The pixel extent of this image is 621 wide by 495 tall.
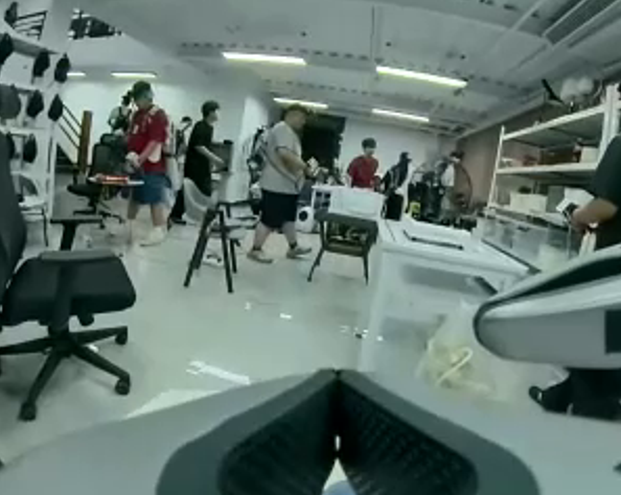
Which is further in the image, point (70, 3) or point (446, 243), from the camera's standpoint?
point (70, 3)

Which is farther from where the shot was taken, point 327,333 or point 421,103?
point 421,103

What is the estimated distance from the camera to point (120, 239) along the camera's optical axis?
3.081 metres

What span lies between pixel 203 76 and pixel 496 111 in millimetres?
4605

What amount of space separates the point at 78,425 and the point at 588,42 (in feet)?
13.421

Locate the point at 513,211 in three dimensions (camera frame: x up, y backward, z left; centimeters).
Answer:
(34.6, -297.5, -216.1)

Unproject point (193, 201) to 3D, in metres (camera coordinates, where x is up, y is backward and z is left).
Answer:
(0.327, -2.229, 0.861)

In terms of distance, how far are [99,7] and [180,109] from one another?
2042 mm

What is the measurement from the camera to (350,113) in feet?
14.394

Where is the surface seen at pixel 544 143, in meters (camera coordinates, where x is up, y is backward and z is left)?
(1.118, -2.861, -2.602)

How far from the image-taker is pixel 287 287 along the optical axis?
8.807 feet

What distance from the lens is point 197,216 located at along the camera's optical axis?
223.2cm

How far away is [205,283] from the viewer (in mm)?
2483

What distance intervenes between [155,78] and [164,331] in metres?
4.886

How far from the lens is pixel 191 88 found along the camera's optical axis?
15.256 ft

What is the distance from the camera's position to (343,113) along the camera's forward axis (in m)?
4.403

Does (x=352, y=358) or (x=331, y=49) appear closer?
(x=352, y=358)

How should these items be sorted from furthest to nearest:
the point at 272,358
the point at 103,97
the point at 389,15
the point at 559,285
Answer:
the point at 103,97 → the point at 389,15 → the point at 272,358 → the point at 559,285

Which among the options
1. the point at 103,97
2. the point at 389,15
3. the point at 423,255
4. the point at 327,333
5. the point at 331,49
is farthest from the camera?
the point at 103,97

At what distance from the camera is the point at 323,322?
2.176m

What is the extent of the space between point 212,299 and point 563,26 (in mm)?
3589

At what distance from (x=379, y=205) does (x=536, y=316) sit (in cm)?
258.1

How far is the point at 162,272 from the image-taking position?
248.0cm
